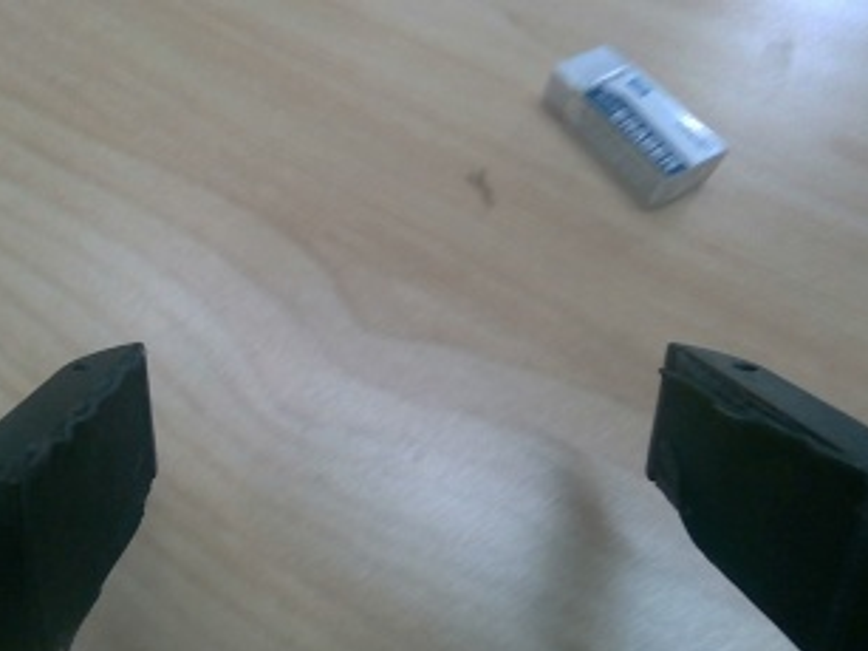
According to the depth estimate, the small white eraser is 14.0 cm from the camera.
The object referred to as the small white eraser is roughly 4.4 cm long.
